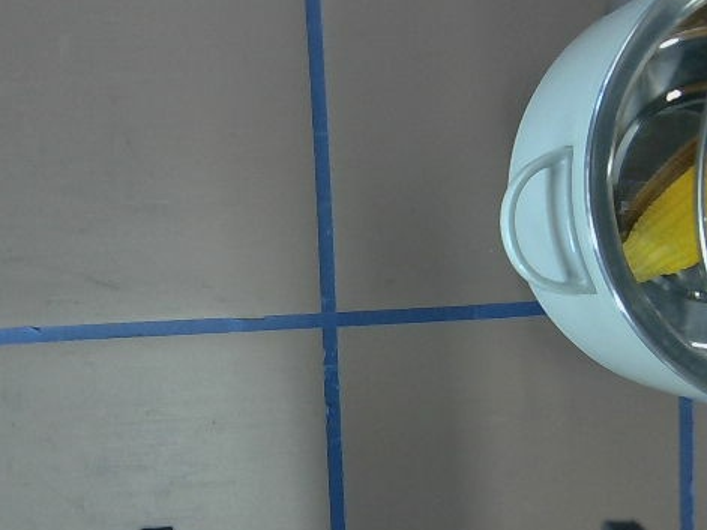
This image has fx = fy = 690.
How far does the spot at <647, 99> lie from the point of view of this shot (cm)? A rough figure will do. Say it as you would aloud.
Forty-two centimetres.
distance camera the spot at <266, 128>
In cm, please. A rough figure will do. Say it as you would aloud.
Forty-five centimetres.
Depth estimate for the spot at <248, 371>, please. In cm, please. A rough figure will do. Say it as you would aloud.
Forty-five centimetres.
